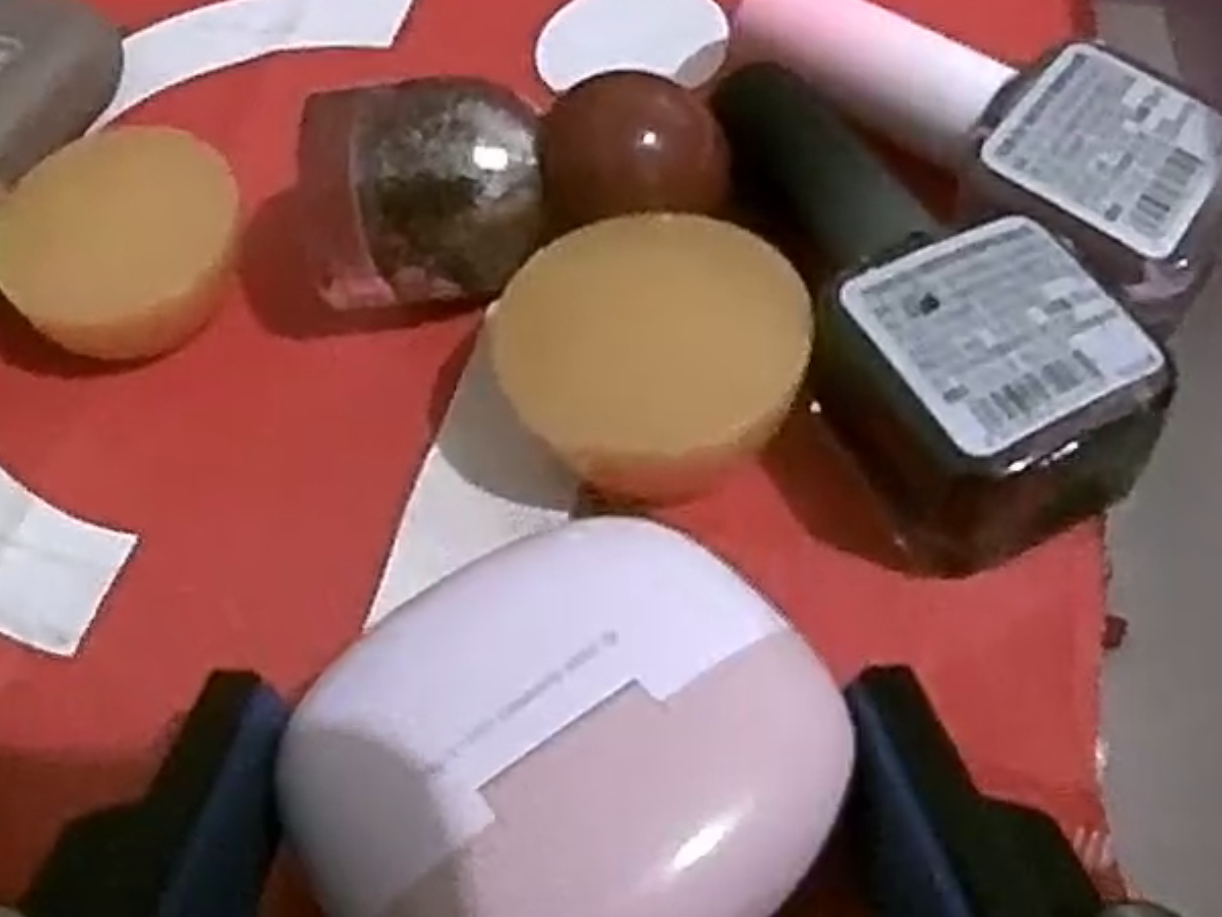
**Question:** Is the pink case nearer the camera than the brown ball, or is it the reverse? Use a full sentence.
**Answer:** In this photo, of the pink case and the brown ball, the one closer to the camera is the pink case.

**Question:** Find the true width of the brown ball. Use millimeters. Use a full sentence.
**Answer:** The brown ball has a width of 24 millimeters.

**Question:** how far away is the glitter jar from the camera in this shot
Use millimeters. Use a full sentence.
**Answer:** The glitter jar sits 160 millimeters from the camera.

